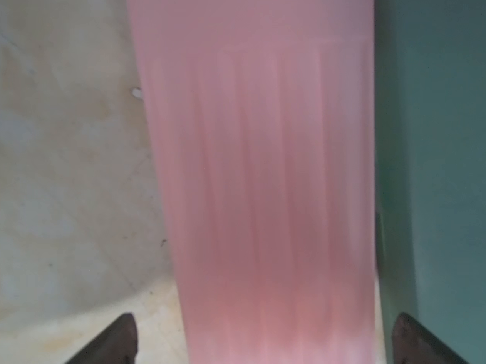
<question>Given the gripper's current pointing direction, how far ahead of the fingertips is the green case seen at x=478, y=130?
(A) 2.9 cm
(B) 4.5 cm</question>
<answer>A</answer>
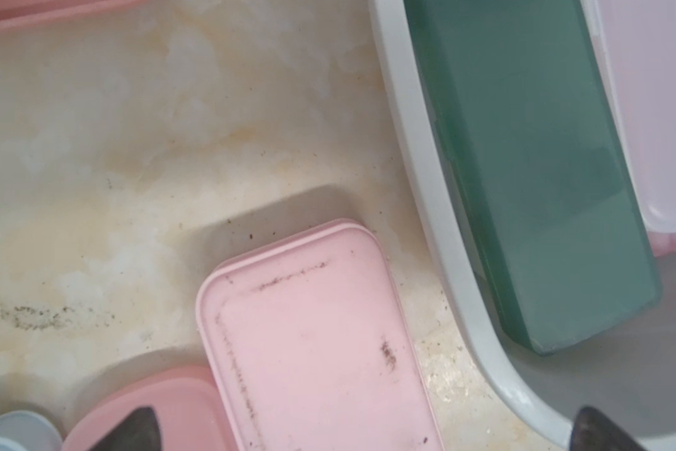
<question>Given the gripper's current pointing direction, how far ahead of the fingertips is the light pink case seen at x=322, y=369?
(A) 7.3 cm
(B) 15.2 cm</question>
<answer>A</answer>
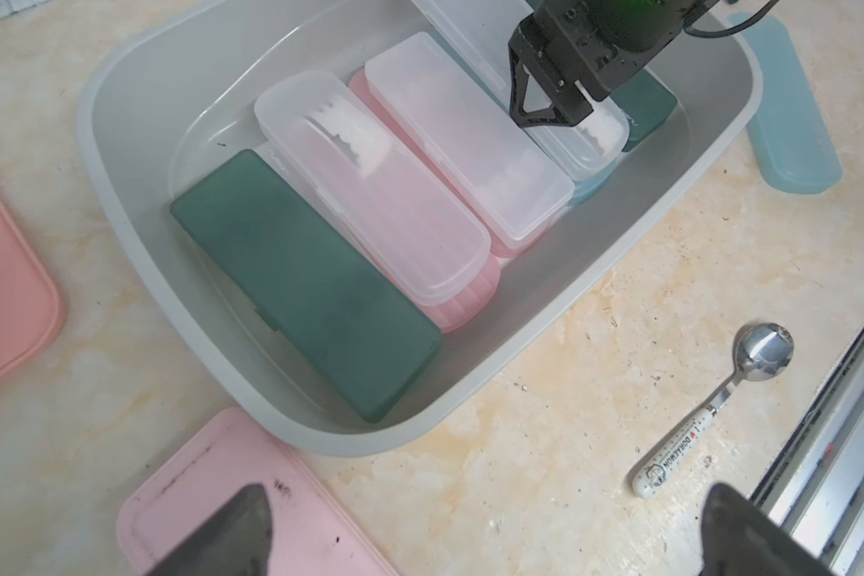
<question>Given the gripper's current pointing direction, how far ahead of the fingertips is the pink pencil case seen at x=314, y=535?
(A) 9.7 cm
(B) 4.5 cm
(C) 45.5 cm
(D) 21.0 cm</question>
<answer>A</answer>
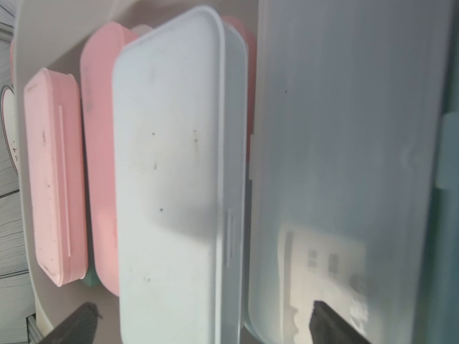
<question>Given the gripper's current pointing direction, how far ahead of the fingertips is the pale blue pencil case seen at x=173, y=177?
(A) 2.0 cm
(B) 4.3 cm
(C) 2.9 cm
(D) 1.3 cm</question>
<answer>B</answer>
